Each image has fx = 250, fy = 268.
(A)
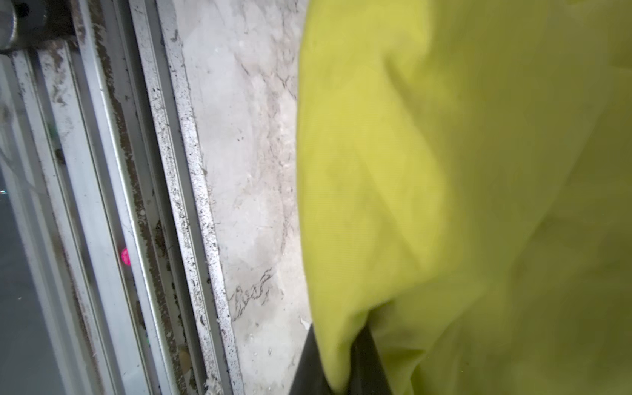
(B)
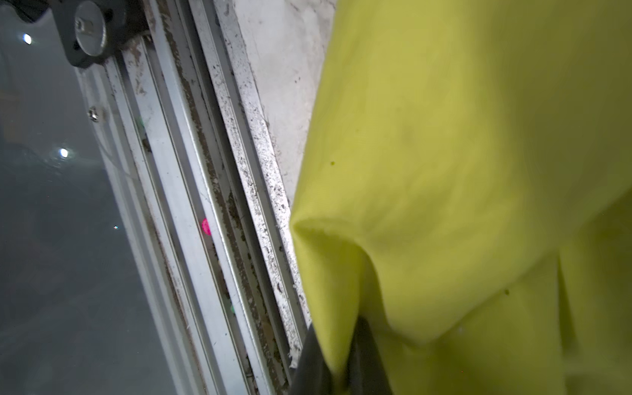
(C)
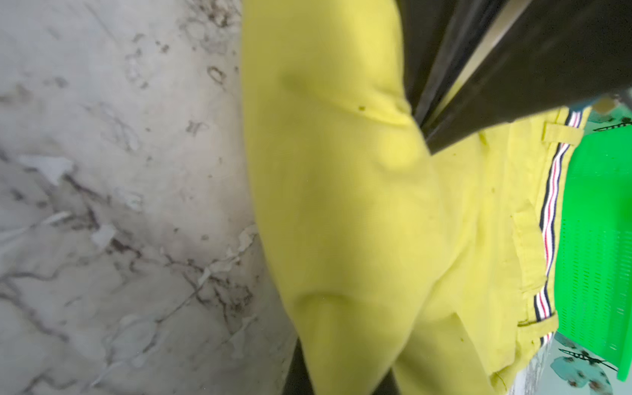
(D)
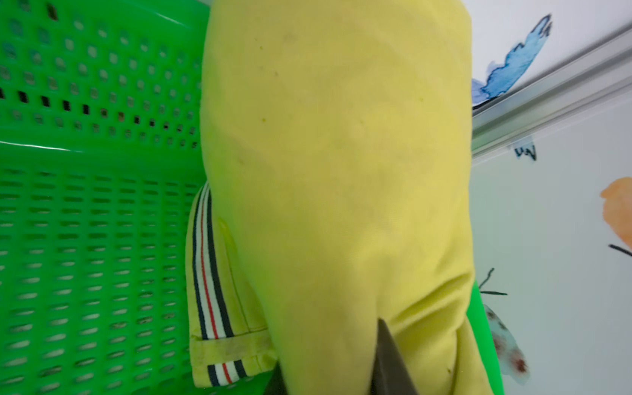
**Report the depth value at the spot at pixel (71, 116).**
about 14.4 centimeters

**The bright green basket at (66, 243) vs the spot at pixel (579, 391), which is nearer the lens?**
the bright green basket at (66, 243)

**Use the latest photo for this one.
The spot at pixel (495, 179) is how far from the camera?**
about 27.0 centimeters

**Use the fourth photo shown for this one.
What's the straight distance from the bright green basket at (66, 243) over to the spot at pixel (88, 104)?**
about 7.1 centimeters

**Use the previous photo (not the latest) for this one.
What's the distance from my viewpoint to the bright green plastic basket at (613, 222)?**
about 29.5 centimeters

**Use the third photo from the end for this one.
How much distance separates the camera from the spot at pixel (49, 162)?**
about 23.4 centimeters

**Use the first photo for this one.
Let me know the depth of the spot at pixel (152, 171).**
about 16.3 centimeters

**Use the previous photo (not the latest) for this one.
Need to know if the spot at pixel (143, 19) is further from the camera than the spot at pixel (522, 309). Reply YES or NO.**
NO

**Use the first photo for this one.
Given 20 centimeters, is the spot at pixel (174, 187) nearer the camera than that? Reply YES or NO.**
YES

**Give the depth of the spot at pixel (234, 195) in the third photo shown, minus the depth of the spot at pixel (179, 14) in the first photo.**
-4.9 centimeters

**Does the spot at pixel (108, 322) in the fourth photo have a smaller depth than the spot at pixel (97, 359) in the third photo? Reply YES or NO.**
NO

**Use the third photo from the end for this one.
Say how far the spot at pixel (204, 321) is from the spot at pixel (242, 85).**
about 15.8 centimeters

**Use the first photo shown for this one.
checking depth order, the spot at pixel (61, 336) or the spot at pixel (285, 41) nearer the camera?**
the spot at pixel (285, 41)

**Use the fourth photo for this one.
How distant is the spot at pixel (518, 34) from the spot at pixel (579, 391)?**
about 28.7 centimeters

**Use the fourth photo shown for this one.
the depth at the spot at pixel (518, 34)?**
about 18.0 centimeters

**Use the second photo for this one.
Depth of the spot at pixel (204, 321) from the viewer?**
about 19.5 centimeters

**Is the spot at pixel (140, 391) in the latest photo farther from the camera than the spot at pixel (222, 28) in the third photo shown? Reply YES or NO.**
YES

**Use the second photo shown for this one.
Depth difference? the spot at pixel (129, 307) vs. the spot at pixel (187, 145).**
about 5.8 centimeters

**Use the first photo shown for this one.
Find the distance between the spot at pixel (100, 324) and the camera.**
about 19.2 centimeters

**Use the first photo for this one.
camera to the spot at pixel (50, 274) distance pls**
about 19.2 centimeters

